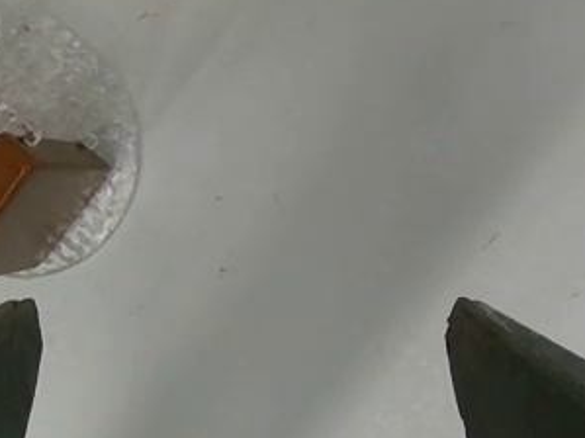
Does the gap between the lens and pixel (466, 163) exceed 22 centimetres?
yes
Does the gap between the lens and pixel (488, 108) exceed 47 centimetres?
no
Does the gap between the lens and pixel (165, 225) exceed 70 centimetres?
no
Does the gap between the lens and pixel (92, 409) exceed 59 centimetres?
no
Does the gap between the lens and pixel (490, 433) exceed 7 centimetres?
yes
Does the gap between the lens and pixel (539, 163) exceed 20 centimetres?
yes
